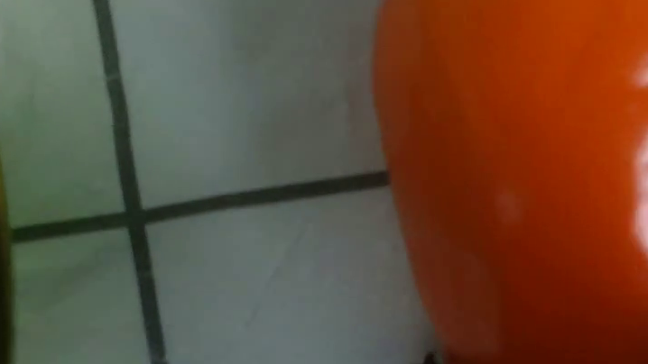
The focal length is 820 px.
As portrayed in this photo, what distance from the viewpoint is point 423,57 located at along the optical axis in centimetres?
9.7

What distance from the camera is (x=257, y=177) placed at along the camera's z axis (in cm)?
12.7

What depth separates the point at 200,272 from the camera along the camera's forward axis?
127 mm

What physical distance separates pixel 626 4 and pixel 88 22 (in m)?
0.076

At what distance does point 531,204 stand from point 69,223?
72 mm

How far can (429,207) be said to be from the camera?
0.102 metres

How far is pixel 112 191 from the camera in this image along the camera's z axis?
0.127 metres

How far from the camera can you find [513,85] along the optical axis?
92mm

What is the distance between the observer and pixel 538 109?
0.298 feet

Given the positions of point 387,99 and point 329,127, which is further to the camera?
point 329,127

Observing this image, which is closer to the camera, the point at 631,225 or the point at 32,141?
the point at 631,225

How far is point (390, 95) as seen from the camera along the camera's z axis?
104 mm

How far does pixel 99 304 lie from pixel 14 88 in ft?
0.119

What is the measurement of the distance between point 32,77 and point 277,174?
0.041 meters

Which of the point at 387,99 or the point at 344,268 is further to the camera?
the point at 344,268

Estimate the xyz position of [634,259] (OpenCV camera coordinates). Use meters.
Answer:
(0.033, 0.009, 0.091)

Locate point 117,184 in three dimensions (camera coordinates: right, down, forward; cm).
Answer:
(-3.2, 0.0, 12.7)

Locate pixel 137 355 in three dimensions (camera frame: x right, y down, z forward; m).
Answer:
(-0.030, 0.028, 0.128)

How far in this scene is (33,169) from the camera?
0.415 feet

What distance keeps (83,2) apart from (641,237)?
86 mm
